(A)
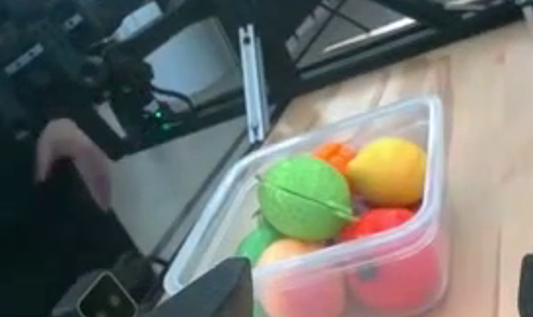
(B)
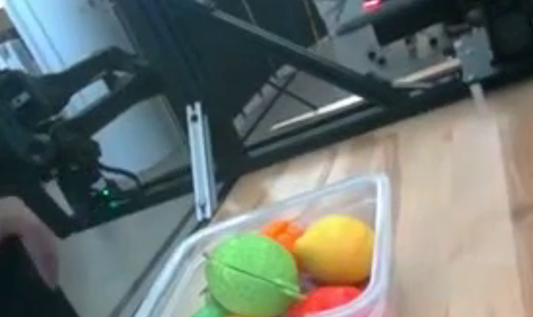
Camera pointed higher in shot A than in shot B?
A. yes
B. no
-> B. no
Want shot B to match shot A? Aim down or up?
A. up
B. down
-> B. down
